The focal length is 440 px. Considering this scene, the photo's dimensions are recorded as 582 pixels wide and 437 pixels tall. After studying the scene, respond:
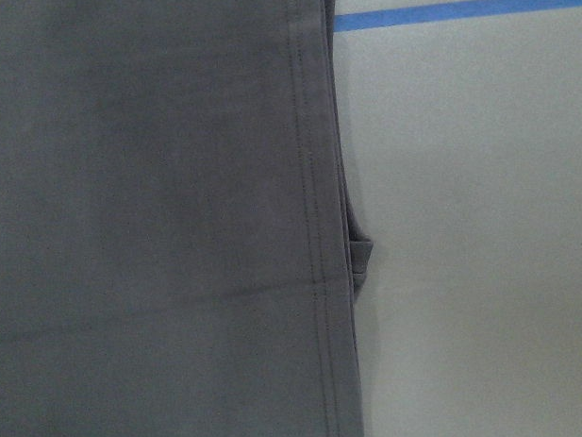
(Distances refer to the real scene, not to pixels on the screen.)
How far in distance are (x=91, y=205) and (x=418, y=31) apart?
0.225 m

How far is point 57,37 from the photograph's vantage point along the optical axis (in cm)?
27.6

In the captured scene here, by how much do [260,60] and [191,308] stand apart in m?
0.155

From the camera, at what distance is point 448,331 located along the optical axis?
25.1cm

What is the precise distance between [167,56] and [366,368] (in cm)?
22.3

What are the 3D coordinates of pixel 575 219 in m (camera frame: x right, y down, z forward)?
(0.159, 0.001, 0.244)

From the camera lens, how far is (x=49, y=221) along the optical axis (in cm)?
27.5

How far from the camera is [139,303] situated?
26.8cm

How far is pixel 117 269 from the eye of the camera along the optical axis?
270mm

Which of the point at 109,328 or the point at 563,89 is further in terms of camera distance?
the point at 109,328

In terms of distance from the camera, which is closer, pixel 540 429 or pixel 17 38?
pixel 540 429

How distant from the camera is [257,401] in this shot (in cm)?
25.9

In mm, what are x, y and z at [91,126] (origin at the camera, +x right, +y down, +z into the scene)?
(-125, -58, 273)

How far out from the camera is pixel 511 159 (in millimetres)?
249

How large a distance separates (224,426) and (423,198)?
17.9 cm

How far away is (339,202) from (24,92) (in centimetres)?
21.3

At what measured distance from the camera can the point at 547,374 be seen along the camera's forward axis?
0.802ft

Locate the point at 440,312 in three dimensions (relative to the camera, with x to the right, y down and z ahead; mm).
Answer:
(86, 54, 252)

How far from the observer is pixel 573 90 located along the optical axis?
24.6cm

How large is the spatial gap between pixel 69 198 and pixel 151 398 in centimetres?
13.4

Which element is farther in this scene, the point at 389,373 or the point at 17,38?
the point at 17,38
